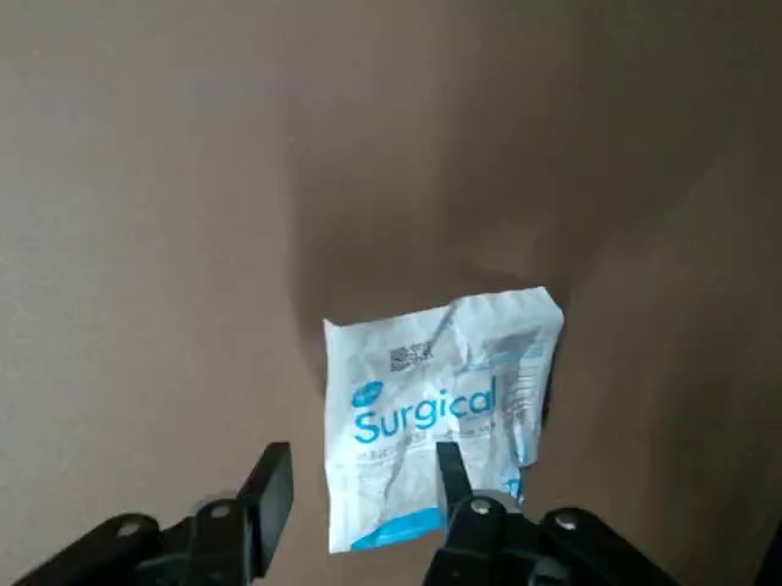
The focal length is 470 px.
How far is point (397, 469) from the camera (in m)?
0.18
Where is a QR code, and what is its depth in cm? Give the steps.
Pixel: (406, 357)
Edge pixels: (390, 361), (431, 350)
Span in pixels = sqrt((431 - 390)^2 + (361 - 350)^2) = 42 px
Real span: about 1.6 cm
Depth = focal length * real span / span in pixels = 470 * 1.6 / 42 = 17.9 cm
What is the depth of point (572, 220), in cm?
18.8
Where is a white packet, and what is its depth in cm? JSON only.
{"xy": [457, 371], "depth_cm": 18.6}
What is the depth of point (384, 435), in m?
0.18
